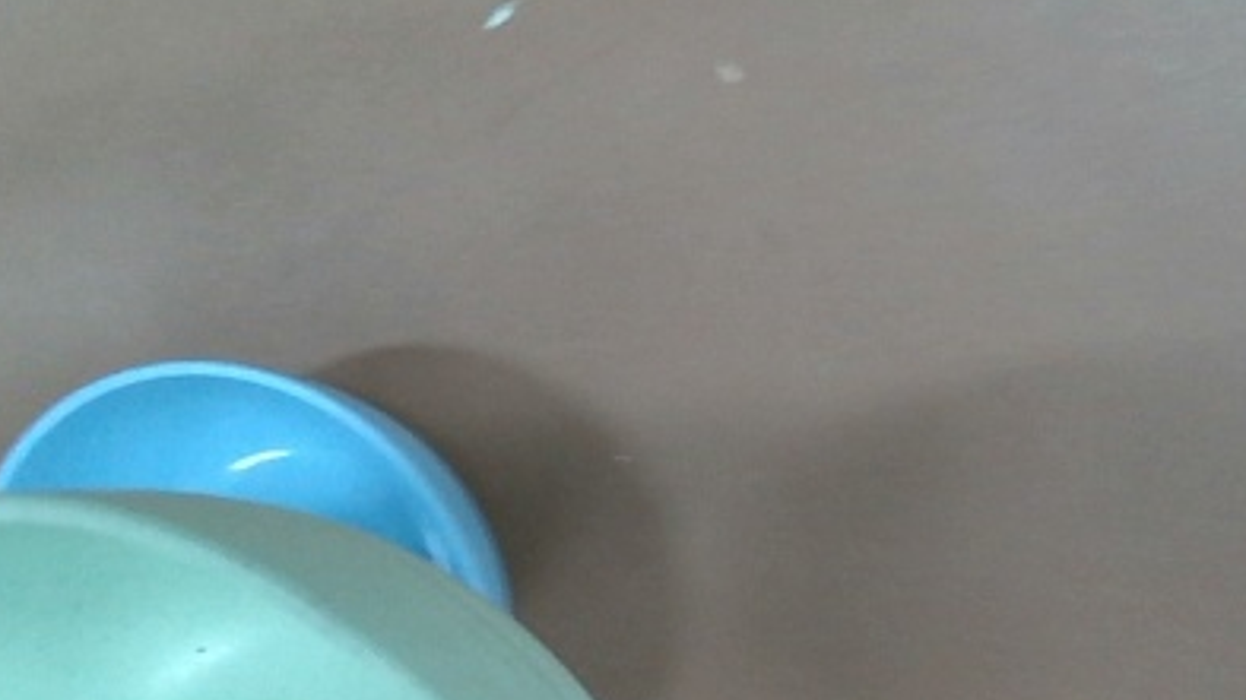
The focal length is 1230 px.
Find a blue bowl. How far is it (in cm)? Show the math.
Pixel: (179, 426)
Endpoints: (50, 411), (479, 510)
Apparent size = √((479 - 50)² + (510 - 411)²) = 440 px
Physical size ≈ 9.4 cm
Distance = focal length × physical size / apparent size = 1230 × 9.4 / 440 = 26.3 cm
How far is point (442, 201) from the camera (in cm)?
30.5
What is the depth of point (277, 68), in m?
0.303
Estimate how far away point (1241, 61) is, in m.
0.273
